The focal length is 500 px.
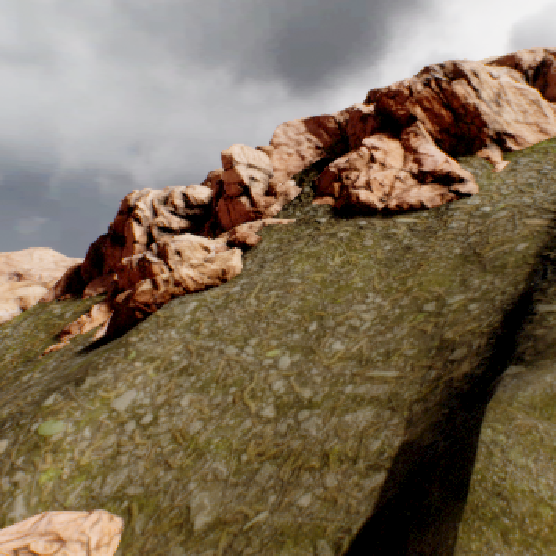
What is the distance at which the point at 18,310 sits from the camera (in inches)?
2586

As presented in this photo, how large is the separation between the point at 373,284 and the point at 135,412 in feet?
52.5

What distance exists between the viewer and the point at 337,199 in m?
46.3

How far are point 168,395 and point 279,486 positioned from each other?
34.4 feet

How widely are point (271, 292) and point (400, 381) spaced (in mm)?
14534

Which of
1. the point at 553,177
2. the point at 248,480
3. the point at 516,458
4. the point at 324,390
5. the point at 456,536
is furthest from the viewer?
the point at 553,177

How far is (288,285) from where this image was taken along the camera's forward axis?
35.8 meters

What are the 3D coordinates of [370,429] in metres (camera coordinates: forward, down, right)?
(20.85, 6.03, 3.81)

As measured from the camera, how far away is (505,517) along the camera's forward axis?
1039 cm

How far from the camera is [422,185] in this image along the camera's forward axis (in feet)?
139

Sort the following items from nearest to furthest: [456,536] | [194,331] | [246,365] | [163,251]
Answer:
[456,536]
[246,365]
[194,331]
[163,251]

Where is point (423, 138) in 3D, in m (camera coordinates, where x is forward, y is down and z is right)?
(46.29, -13.60, 14.16)

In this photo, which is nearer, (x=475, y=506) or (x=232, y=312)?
(x=475, y=506)

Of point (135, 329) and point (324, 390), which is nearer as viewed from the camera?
point (324, 390)

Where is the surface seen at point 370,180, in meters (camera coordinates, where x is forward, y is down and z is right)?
(43.66, -8.82, 8.34)

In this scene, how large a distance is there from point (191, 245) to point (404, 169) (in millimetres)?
21219

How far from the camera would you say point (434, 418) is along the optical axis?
18372mm

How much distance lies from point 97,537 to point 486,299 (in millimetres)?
19722

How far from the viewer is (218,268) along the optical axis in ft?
129

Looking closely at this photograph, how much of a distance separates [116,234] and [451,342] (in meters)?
49.0

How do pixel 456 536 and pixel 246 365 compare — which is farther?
pixel 246 365

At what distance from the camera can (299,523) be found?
59.0 feet

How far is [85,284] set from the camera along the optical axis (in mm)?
63775
